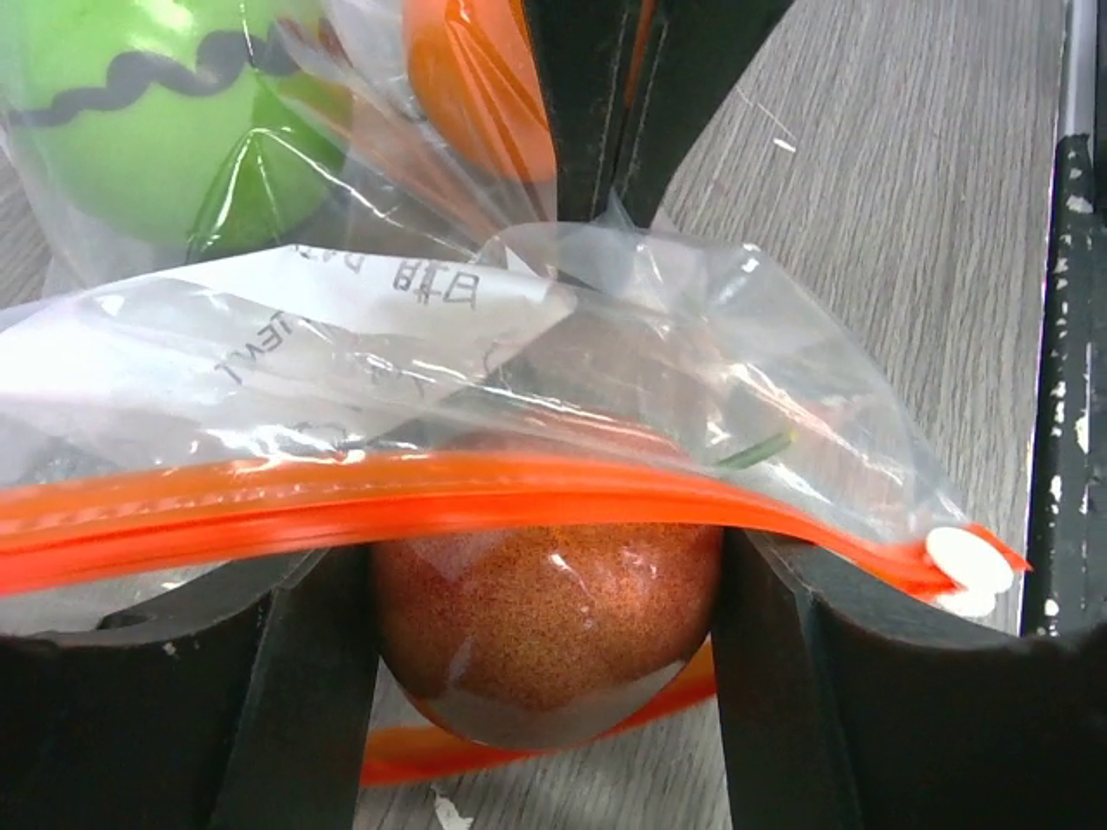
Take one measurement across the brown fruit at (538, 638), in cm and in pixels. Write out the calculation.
Physical span: about 5.4 cm
Opposite edges: (380, 644), (707, 632)
Span in the image = sqrt((707 - 380)^2 + (644 - 632)^2) = 327 px
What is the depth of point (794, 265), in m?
0.219
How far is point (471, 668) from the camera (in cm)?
10.0
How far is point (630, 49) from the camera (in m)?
0.097
